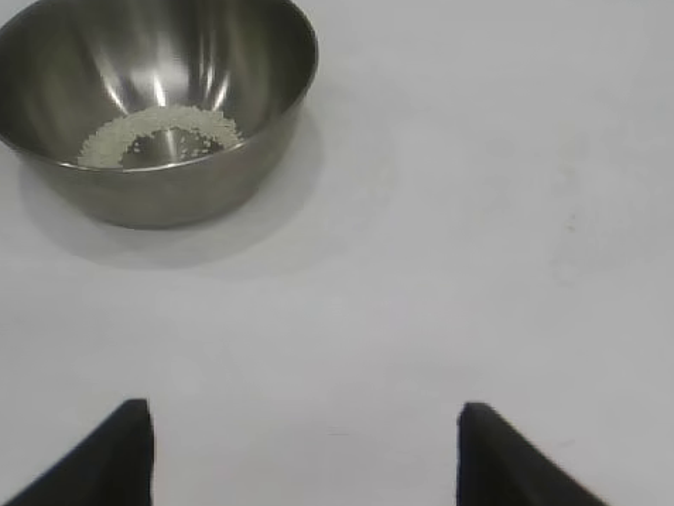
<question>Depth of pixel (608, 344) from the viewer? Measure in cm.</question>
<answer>40 cm</answer>
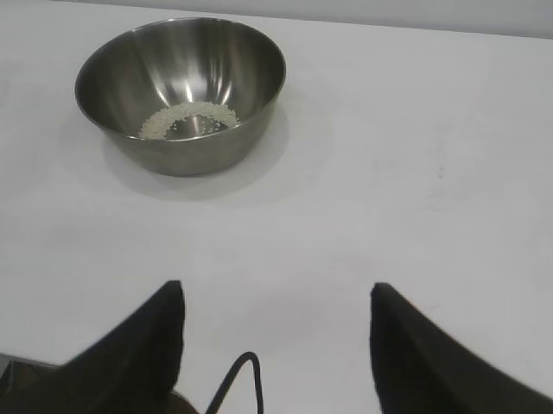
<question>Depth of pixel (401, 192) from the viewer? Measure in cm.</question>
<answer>44 cm</answer>
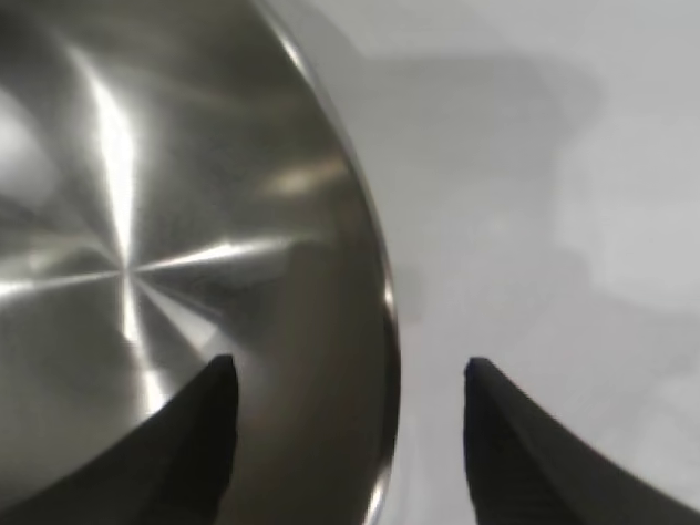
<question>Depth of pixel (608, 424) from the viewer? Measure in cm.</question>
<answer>22 cm</answer>
